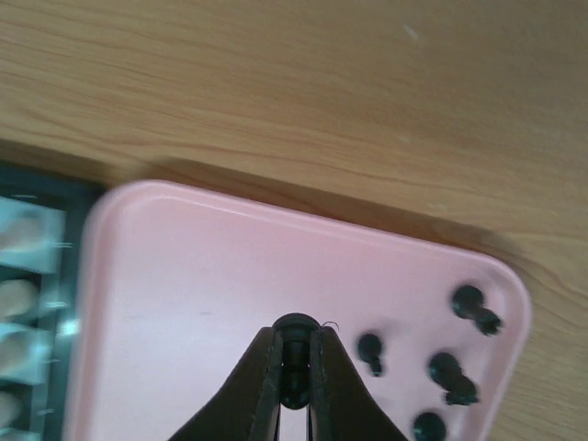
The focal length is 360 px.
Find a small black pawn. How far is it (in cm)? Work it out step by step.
Pixel: (469, 298)
Edges: (455, 293), (502, 326)
Size in pixels = √((502 − 455)² + (326 − 293)²) = 57 px
Actual size ≈ 2.8 cm
Depth = focal length × actual size ÷ size in pixels = 360 × 2.8 ÷ 57 = 17.7 cm
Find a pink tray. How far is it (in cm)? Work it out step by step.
Pixel: (190, 268)
Edges: (81, 307), (519, 352)
Size in pixels = √((519 − 81)² + (352 − 307)²) = 440 px
Actual size ≈ 22.7 cm
Depth = focal length × actual size ÷ size in pixels = 360 × 22.7 ÷ 440 = 18.6 cm
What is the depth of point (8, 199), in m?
0.167
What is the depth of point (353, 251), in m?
0.183
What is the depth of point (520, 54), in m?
0.164
